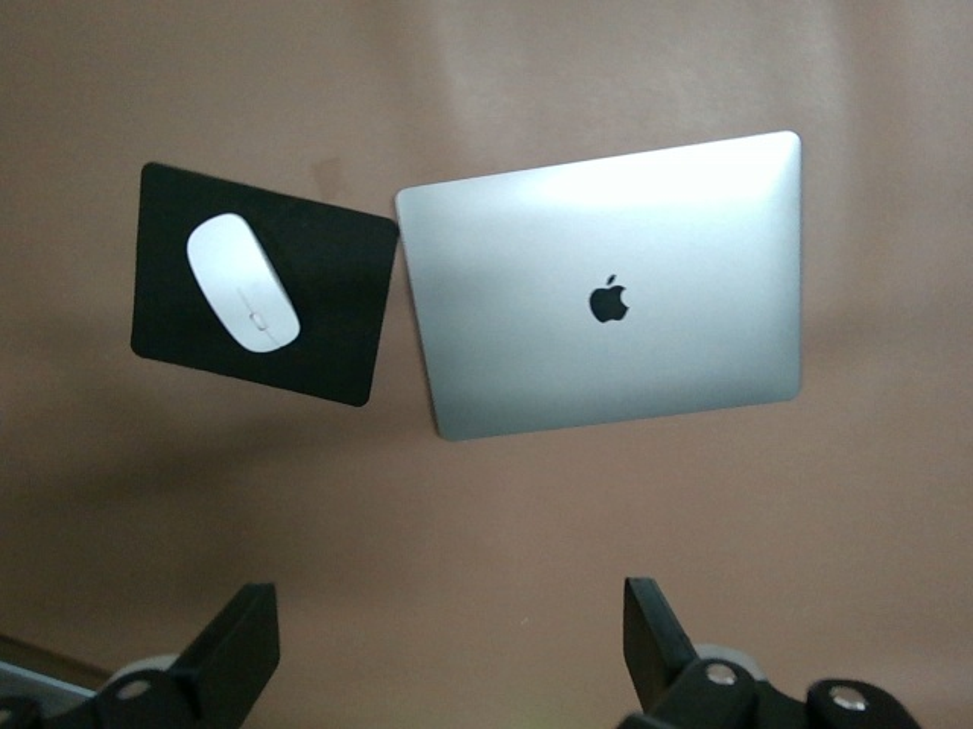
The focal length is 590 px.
Based on the photo, the length of the silver-grey laptop at (610,289) is estimated at 30 centimeters.
The breadth of the silver-grey laptop at (610,289) is about 21 centimeters.
The silver-grey laptop at (610,289) lies at roughly 47 centimeters from the camera.
